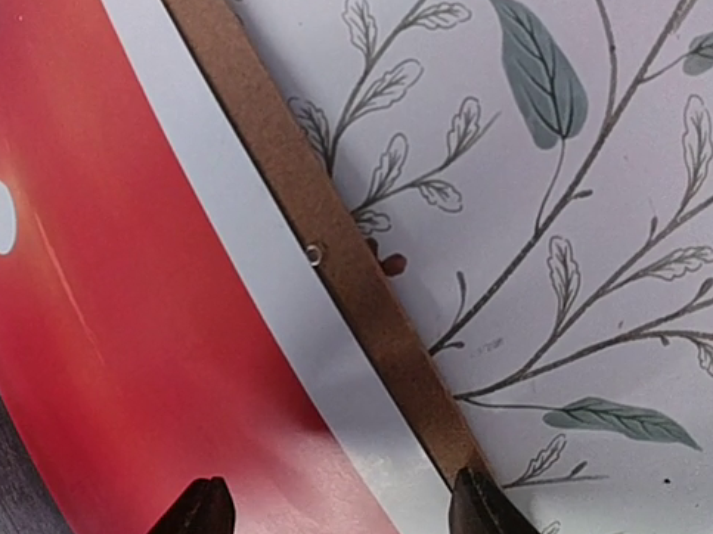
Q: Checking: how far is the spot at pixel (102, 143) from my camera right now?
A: 116 millimetres
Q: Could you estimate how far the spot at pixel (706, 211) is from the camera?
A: 79 millimetres
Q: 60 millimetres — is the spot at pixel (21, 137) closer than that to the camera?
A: no
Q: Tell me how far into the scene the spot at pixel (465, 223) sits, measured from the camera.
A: 95 millimetres
